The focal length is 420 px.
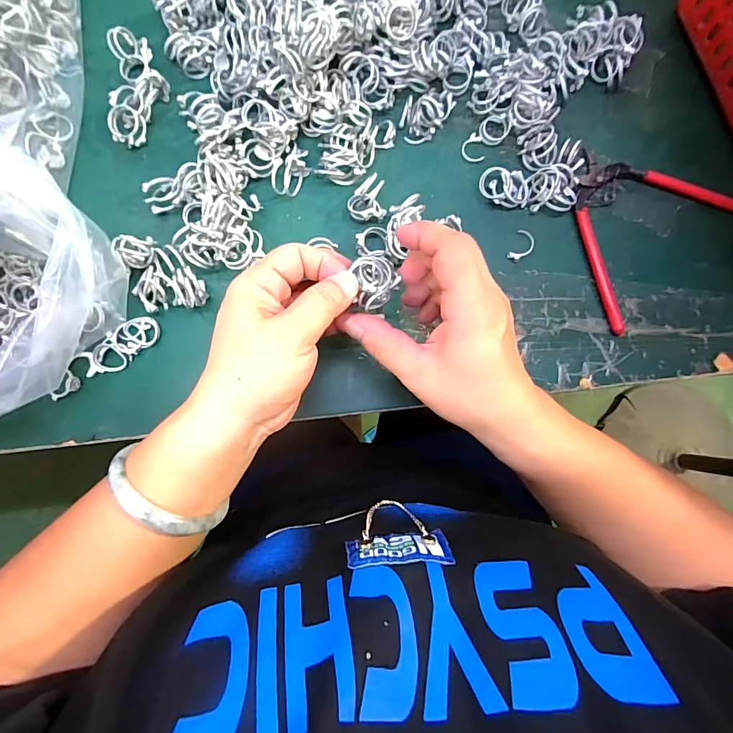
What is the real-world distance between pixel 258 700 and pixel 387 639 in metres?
0.053

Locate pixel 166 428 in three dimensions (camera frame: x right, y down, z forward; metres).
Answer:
(-0.104, 0.032, 0.217)

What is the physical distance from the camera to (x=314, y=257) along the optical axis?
0.240 m

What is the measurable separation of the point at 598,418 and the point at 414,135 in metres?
0.938

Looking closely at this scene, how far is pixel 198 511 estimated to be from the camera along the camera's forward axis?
0.225 m

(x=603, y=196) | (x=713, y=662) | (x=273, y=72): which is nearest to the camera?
(x=713, y=662)

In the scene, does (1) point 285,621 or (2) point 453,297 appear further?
(2) point 453,297

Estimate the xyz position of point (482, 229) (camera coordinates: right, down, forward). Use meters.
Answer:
(0.090, -0.107, 0.325)

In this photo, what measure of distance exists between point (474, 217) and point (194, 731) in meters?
0.337

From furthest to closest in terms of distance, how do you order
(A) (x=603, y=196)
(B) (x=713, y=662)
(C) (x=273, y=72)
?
(A) (x=603, y=196) > (C) (x=273, y=72) > (B) (x=713, y=662)

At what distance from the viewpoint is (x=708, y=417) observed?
0.999m

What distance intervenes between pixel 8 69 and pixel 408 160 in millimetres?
307

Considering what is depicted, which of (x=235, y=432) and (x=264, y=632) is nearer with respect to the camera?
(x=264, y=632)

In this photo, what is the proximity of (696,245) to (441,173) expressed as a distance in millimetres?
210

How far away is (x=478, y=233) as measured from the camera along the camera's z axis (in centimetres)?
32.4

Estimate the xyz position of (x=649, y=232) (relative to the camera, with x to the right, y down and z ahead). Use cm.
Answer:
(22.3, -10.6, 32.9)

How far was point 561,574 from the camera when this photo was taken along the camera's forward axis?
0.198m

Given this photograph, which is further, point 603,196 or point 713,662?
point 603,196

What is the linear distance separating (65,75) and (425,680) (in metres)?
0.463

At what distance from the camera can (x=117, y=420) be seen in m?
0.301

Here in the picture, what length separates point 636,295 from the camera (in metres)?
0.324

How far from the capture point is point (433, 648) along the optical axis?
174mm

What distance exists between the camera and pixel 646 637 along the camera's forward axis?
170mm
